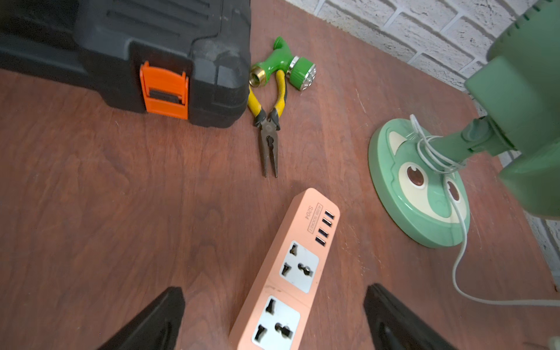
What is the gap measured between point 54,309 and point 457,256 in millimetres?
491

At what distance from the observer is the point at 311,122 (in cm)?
29.1

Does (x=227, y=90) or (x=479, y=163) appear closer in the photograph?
(x=227, y=90)

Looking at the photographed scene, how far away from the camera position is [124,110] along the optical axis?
0.191 metres

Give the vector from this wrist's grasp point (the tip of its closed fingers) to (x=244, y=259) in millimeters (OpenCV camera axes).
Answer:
(-32, 26, 98)

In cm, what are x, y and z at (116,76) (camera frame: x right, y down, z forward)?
(-12.6, -7.5, 15.4)

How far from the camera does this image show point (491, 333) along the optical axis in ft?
0.991

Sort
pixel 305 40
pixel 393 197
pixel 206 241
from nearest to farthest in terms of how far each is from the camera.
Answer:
pixel 206 241, pixel 393 197, pixel 305 40

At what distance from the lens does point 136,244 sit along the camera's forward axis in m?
0.163

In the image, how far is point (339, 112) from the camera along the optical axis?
1.060ft

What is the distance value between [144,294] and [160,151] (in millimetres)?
117

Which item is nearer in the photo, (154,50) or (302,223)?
(154,50)

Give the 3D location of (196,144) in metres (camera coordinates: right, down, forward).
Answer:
(-0.086, -0.033, 0.210)

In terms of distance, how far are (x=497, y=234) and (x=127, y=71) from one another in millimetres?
650

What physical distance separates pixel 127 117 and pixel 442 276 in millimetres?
455

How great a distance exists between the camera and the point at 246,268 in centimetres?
19.1

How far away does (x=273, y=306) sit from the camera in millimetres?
164

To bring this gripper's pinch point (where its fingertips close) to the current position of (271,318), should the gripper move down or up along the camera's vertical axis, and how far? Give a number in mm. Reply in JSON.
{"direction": "down", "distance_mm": 57}

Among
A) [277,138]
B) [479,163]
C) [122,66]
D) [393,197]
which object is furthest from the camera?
[479,163]

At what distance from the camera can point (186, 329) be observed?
159 millimetres

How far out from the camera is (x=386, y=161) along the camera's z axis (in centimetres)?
30.0

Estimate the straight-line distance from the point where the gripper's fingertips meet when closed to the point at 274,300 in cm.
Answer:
8.5

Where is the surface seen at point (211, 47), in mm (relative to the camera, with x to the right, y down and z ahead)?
(-55, -103, 166)

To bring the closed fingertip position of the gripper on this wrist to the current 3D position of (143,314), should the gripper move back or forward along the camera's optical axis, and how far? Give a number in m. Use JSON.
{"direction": "back", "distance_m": 0.027}

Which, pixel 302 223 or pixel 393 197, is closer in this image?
pixel 302 223

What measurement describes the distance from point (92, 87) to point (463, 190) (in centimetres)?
52.7

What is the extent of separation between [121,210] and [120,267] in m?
0.043
